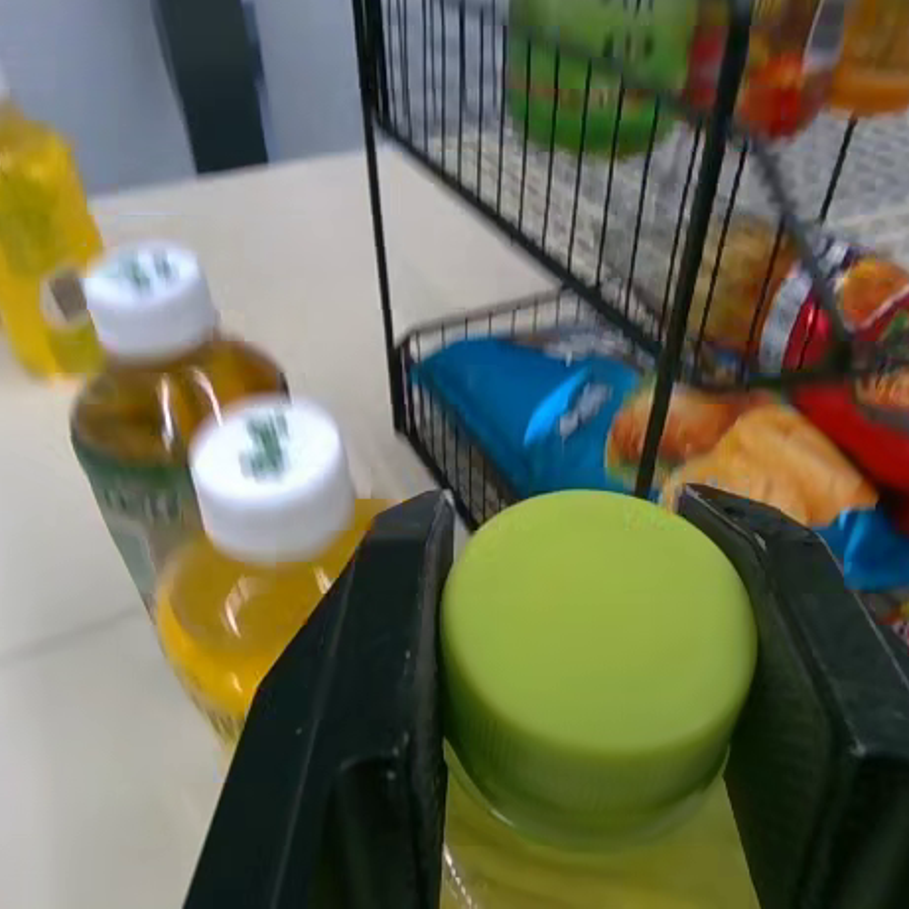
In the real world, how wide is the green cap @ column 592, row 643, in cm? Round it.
Approximately 3 cm.
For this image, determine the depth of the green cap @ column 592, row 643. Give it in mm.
71 mm, roughly.
